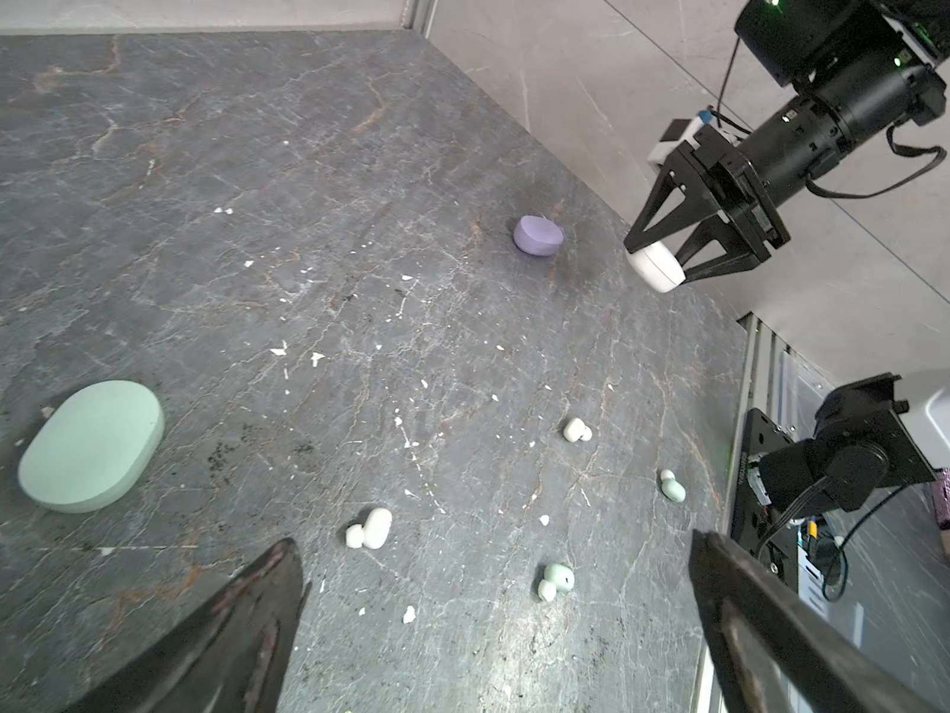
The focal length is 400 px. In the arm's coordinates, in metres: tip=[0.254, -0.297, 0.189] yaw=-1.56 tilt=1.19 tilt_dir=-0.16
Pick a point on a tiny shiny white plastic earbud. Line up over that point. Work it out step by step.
Tiny shiny white plastic earbud: pixel (373, 530)
Where the gripper would land: (371, 639)
Error right in the image ≈ -0.010 m
Error up in the image ≈ 0.049 m
Image right, in the arm's axes = (cos(yaw), sin(yaw)) = (cos(-1.56), sin(-1.56)) = (0.011, -1.000)
Image up, in the arm's axes = (-sin(yaw), cos(yaw)) = (1.000, 0.011)
Move = error right × image right + error up × image up = -0.010 × (0.011, -1.000) + 0.049 × (1.000, 0.011) = (0.049, 0.011) m
New position = tip + move = (0.254, -0.297) + (0.049, 0.011) = (0.303, -0.286) m
Length of the move = √(0.049² + 0.011²) = 0.050 m
Already lined up (within 0.02 m)? 0.050 ≥ 0.02, so no
